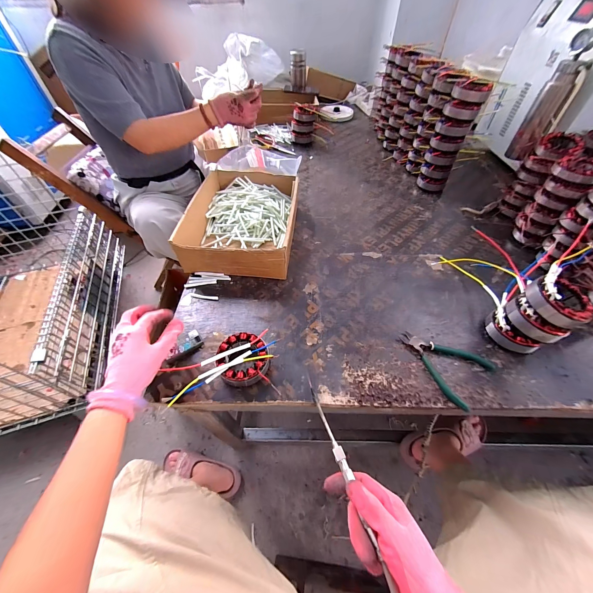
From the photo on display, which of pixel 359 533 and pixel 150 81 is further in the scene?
pixel 150 81

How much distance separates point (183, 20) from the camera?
4.122ft

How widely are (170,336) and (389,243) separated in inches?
21.74

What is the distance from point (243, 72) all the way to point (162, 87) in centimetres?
60.2

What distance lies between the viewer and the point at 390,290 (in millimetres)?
562

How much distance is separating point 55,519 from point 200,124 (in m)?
0.81

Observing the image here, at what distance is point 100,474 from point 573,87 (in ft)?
3.88

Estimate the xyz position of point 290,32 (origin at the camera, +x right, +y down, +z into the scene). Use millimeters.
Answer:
(-34, -1465, 1414)

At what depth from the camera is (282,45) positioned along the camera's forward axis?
4.741 ft

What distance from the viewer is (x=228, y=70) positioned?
121.2 centimetres

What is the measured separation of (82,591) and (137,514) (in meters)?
0.20

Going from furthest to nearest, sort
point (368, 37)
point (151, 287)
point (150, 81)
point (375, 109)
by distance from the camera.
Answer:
point (368, 37) → point (151, 287) → point (375, 109) → point (150, 81)

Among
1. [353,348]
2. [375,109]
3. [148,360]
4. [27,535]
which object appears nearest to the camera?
[27,535]

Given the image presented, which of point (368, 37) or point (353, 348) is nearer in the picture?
point (353, 348)

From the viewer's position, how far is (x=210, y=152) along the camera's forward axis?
120.9cm

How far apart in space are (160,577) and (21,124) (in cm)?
213.2

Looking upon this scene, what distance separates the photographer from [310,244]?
0.66 m

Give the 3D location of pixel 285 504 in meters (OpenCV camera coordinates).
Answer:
(-0.034, 0.632, 0.773)

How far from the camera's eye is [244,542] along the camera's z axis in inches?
17.59

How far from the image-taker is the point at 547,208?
58.6 centimetres

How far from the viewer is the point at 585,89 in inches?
23.96

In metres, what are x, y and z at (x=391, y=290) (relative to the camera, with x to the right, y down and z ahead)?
(0.209, -0.013, 0.561)

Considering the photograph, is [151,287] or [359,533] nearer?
[359,533]
